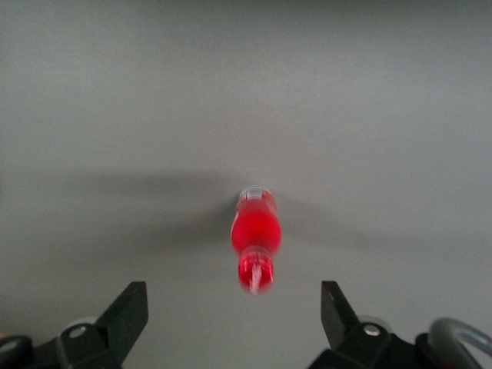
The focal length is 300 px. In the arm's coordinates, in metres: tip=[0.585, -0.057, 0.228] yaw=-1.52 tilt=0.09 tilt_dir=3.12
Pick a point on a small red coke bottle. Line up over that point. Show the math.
Small red coke bottle: pixel (257, 231)
Where the gripper would land: (243, 188)
Offset right in the image ≈ 0.015 m
Offset up in the image ≈ -0.010 m
Image right, in the arm's axes = (cos(yaw), sin(yaw)) = (cos(-1.52), sin(-1.52)) = (0.051, -0.999)
Image up, in the arm's axes = (-sin(yaw), cos(yaw)) = (0.999, 0.051)
Move = offset right × image right + offset up × image up = 0.015 × (0.051, -0.999) + (-0.010) × (0.999, 0.051) = (-0.009, -0.015) m
Target = tip + move = (0.585, -0.057) + (-0.009, -0.015) = (0.576, -0.072) m
Distance to move = √((-0.009)² + (-0.015)²) = 0.017 m
Lined up already (within 0.02 m)? 0.017 < 0.02, so yes
